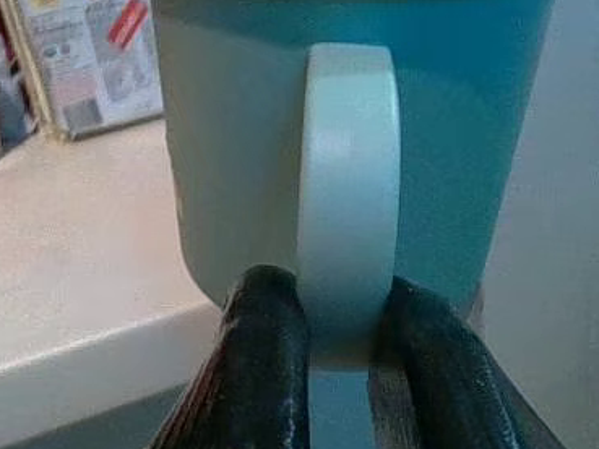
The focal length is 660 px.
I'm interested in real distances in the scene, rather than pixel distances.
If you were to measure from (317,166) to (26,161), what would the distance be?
20.13 inches

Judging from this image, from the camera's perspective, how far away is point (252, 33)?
0.10 m

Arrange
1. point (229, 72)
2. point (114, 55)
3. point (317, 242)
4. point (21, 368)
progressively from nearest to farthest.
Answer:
point (317, 242), point (229, 72), point (21, 368), point (114, 55)

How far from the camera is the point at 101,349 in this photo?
271 millimetres

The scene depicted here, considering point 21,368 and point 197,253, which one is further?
point 21,368

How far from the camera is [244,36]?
0.349 feet

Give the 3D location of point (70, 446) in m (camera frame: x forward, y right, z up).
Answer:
(0.290, -0.103, -0.100)

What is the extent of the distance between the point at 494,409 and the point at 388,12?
0.06 m

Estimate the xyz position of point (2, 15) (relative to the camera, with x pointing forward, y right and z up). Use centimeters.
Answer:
(58.0, -26.2, 18.5)

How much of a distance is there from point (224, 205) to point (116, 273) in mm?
208

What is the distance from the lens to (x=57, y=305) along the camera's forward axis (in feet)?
0.99

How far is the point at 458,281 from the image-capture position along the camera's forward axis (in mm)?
143

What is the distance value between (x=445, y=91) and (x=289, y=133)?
0.088ft

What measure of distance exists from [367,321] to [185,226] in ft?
0.23

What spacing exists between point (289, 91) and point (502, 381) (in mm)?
58

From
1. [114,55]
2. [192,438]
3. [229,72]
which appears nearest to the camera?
[192,438]

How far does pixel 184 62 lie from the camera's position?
0.397 feet

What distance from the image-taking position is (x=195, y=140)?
0.13 meters

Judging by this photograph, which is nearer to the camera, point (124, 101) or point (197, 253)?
point (197, 253)

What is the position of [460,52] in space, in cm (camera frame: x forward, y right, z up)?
(10.8, 2.6, 2.8)

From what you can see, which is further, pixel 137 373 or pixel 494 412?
pixel 137 373

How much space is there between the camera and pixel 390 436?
0.08m

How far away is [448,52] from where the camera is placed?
4.21 inches
